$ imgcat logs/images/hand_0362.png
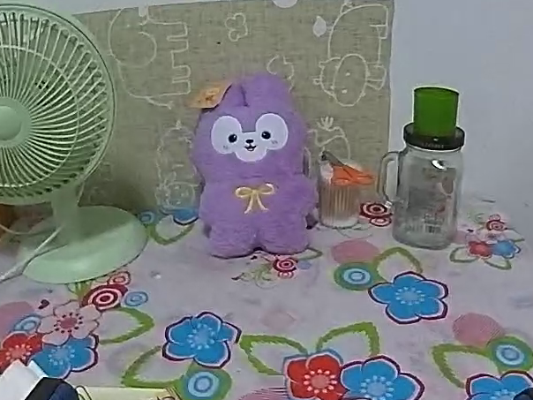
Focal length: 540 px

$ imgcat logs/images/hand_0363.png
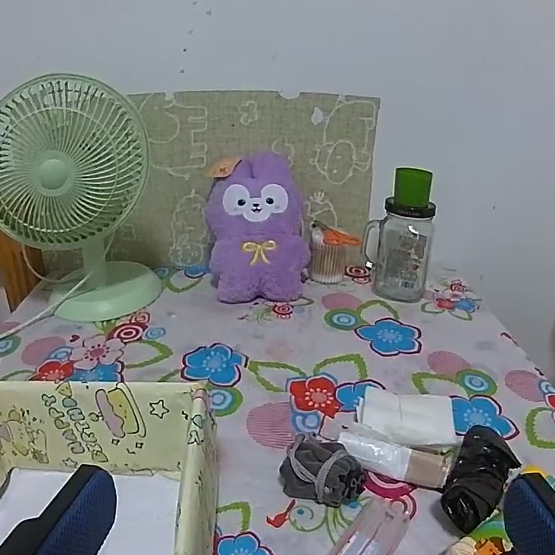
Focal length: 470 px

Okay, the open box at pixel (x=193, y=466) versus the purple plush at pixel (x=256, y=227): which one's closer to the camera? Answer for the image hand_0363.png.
The open box

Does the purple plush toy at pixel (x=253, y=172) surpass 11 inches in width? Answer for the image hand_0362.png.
No

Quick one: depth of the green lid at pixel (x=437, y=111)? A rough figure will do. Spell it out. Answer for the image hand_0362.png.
Twenty-three inches

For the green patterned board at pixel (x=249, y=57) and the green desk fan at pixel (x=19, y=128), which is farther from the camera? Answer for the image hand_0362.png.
The green patterned board

